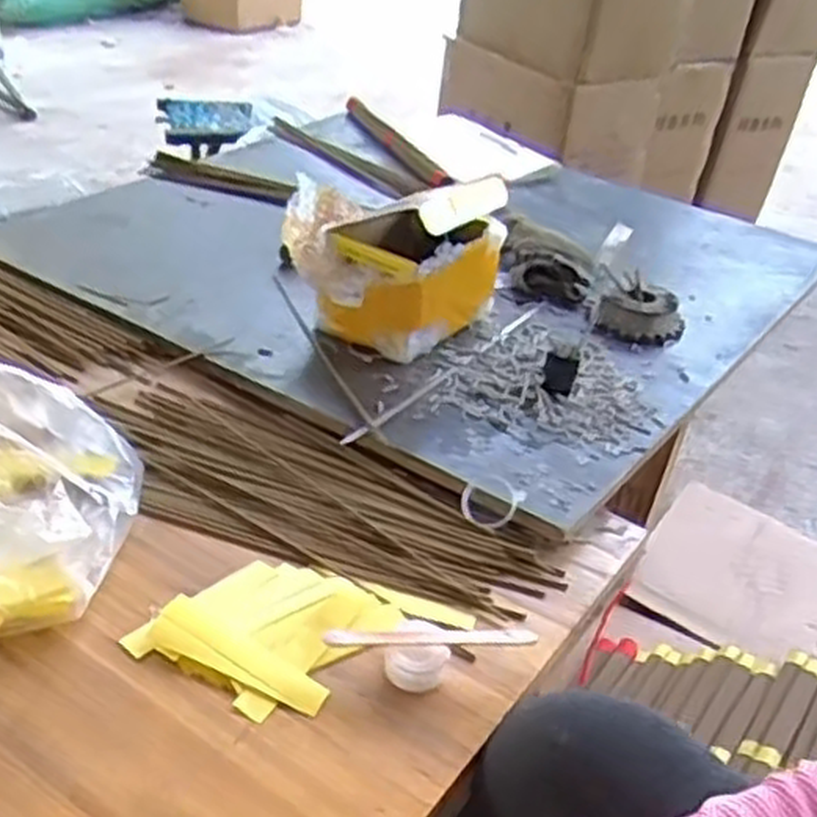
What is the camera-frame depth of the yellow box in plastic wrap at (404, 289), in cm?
83.9
